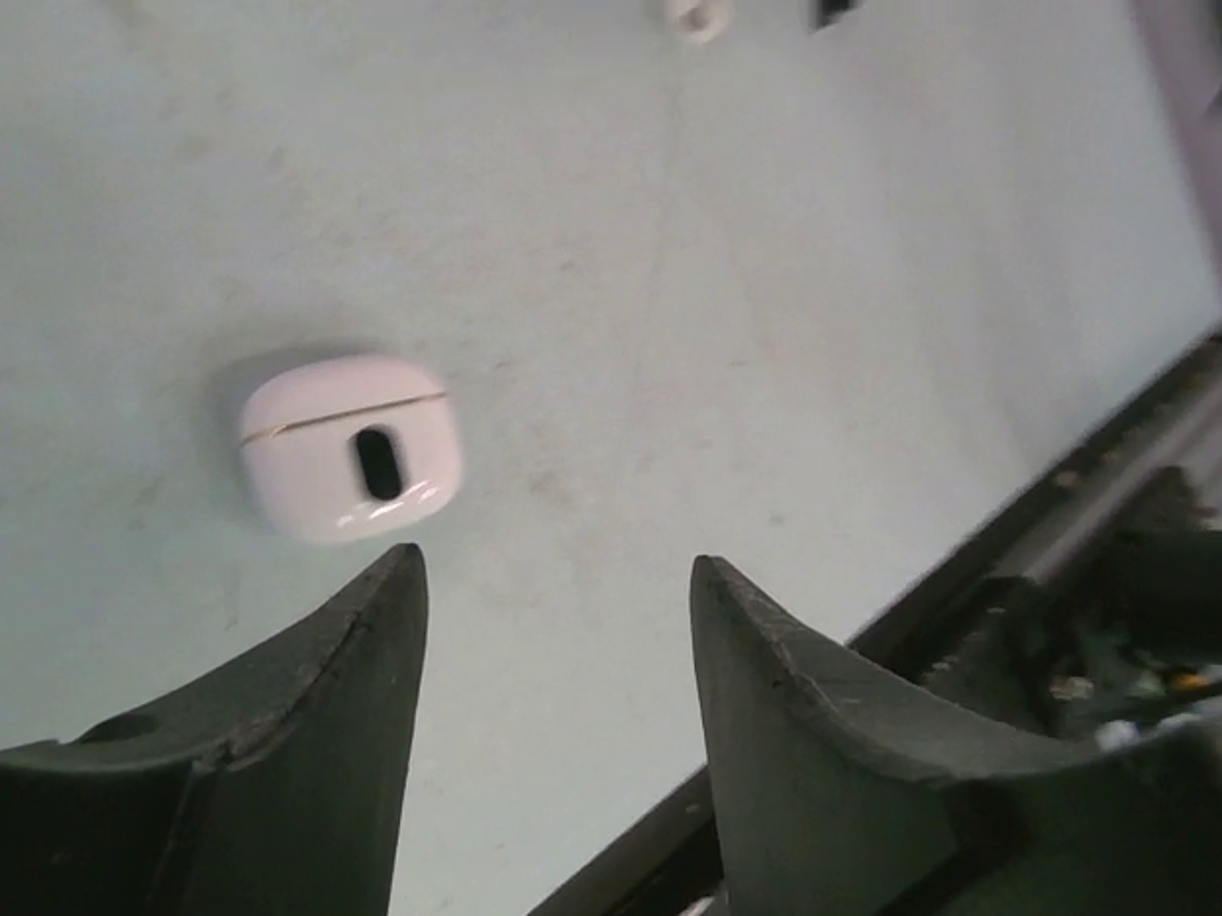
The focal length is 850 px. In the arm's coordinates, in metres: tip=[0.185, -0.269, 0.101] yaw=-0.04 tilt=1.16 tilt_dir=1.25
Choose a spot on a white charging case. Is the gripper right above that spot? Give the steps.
White charging case: at (350, 426)
Where the gripper would land: (369, 596)
Error right in the image ≈ -0.016 m
Error up in the image ≈ 0.039 m
Image right, in the arm's axes = (cos(yaw), sin(yaw)) = (cos(-0.04), sin(-0.04)) = (0.999, -0.040)
Image up, in the arm's axes = (-sin(yaw), cos(yaw)) = (0.040, 0.999)
Move = error right × image right + error up × image up = -0.016 × (0.999, -0.040) + 0.039 × (0.040, 0.999) = (-0.014, 0.040) m
Target = tip + move = (0.185, -0.269) + (-0.014, 0.040) = (0.171, -0.229) m
Distance to move = √((-0.014)² + 0.040²) = 0.042 m
Lined up (within 0.02 m)? 0.042 ≥ 0.02, so no
